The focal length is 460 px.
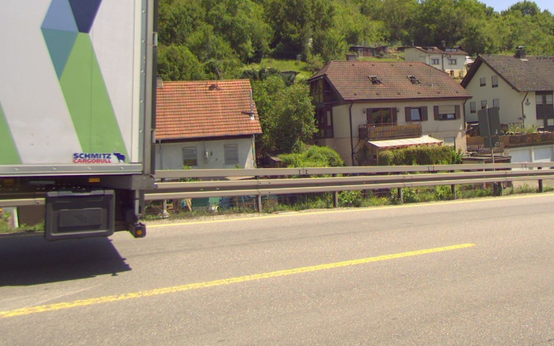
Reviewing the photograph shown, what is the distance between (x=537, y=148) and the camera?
1671 inches

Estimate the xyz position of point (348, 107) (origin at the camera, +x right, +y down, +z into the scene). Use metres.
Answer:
(5.82, -5.07, 36.47)

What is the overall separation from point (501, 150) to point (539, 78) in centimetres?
1790

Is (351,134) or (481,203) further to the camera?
(351,134)

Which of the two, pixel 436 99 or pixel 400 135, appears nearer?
pixel 400 135

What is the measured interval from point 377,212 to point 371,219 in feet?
2.46

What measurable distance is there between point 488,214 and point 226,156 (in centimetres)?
604

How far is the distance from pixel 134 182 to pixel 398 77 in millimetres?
39959

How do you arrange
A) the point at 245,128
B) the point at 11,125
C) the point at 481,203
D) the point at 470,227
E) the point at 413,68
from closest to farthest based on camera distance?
the point at 11,125 → the point at 470,227 → the point at 481,203 → the point at 245,128 → the point at 413,68

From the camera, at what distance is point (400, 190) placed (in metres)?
12.6

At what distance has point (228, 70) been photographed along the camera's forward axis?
18.3 feet

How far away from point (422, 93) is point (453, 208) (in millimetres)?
30605

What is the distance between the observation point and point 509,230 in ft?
24.5

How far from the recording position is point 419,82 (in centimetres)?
3995

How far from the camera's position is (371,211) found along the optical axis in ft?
31.9

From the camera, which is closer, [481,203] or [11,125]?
[11,125]

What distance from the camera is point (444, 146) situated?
3493 centimetres

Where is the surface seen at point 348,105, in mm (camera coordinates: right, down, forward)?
(5782, -5164, 36341)

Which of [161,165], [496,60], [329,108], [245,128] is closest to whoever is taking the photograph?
[161,165]

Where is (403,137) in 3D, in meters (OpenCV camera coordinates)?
(10.08, -2.74, 35.95)

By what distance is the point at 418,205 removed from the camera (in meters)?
10.6

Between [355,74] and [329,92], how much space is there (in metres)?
2.81

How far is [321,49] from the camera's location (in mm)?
73721
